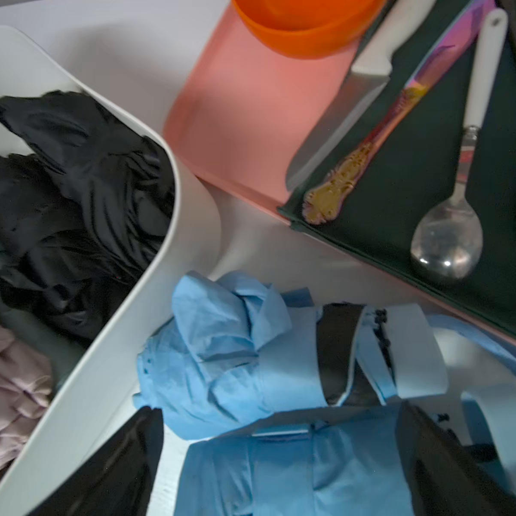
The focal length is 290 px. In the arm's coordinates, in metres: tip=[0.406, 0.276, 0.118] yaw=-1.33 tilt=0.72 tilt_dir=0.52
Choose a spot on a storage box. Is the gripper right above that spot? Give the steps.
Storage box: pixel (194, 224)
Where the gripper would land: (301, 388)
Offset right in the picture ≈ -0.060 m
Offset up in the picture ≈ 0.082 m
Picture right, in the arm's axes = (cos(yaw), sin(yaw)) = (cos(-1.33), sin(-1.33)) = (0.238, -0.971)
Picture up, in the arm's axes = (-sin(yaw), cos(yaw)) = (0.971, 0.238)
Move = offset right × picture right + offset up × picture up = -0.060 × (0.238, -0.971) + 0.082 × (0.971, 0.238) = (0.065, 0.078) m
Goal = tip + move = (0.406, 0.276) + (0.065, 0.078) = (0.471, 0.354) m
Length of the move = √(0.065² + 0.078²) = 0.102 m
Lined up (within 0.02 m)? 0.102 ≥ 0.02, so no
